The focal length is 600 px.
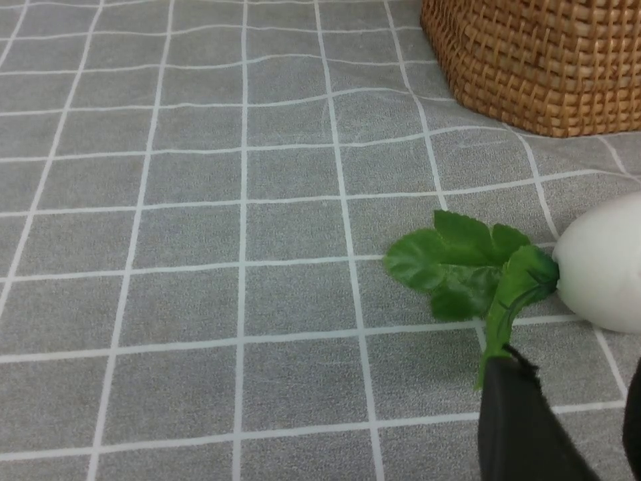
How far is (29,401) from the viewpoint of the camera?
228 mm

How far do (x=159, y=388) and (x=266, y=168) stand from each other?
0.433 feet

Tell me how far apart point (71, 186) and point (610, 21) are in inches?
10.86

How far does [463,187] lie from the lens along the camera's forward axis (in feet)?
1.001

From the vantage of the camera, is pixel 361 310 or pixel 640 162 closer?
pixel 361 310

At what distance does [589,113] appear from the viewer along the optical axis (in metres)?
0.324

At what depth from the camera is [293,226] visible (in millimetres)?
288

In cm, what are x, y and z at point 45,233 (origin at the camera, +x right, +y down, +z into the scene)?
(-12.8, -0.3, 28.6)

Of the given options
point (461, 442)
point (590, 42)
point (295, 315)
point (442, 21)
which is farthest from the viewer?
point (442, 21)

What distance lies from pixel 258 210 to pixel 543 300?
0.453ft

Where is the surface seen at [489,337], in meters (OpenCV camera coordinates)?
(0.063, 0.036, 0.224)

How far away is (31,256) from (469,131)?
0.232 m

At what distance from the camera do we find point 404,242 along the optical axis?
0.842 feet

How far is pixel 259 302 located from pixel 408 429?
0.270 ft

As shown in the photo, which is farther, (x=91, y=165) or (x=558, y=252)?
(x=91, y=165)

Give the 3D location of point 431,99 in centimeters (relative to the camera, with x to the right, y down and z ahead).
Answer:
(6.7, -8.5, 36.4)

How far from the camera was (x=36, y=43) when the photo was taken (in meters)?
0.401

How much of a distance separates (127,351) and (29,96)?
0.199m

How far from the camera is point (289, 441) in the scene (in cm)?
21.5

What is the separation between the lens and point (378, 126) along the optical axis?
13.45 inches

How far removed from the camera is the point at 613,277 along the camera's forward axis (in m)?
0.216

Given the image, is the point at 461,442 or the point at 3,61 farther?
the point at 3,61

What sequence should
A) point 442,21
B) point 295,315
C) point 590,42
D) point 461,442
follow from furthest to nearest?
point 442,21 > point 590,42 > point 295,315 > point 461,442
